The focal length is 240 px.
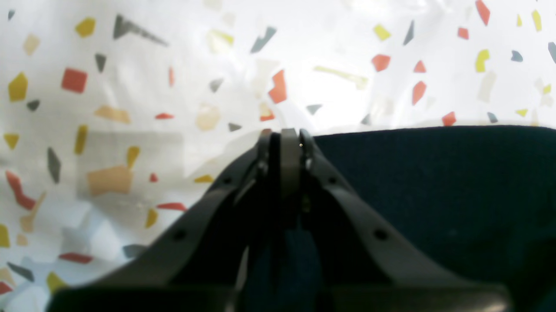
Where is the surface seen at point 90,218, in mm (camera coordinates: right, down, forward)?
(-87, 27, 106)

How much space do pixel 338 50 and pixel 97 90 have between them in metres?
0.11

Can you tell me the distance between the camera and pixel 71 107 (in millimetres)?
100

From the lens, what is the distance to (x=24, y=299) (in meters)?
0.11

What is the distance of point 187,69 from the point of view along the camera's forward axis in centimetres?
10.3

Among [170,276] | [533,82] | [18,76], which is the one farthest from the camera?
[533,82]

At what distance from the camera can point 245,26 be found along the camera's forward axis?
104mm

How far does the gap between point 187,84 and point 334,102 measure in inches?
2.67

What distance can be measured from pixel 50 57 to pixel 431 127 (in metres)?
0.18

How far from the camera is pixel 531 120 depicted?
128 millimetres

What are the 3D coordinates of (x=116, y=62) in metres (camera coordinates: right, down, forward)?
(-0.071, -0.041, 0.099)

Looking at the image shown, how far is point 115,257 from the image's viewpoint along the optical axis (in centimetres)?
11.0

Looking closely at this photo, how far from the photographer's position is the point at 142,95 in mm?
102

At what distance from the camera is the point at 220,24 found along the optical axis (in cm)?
10.3

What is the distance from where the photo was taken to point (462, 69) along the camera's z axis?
0.12 m

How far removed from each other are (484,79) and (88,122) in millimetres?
193

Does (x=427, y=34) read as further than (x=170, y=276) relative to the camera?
Yes

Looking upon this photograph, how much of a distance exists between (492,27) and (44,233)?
9.35 inches

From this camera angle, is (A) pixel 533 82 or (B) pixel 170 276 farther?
(A) pixel 533 82

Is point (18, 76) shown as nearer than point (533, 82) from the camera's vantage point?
Yes

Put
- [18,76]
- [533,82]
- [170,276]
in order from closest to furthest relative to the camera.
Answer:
[170,276] < [18,76] < [533,82]

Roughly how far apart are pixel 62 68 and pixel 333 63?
118 mm

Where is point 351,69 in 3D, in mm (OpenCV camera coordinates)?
(33, -43, 113)
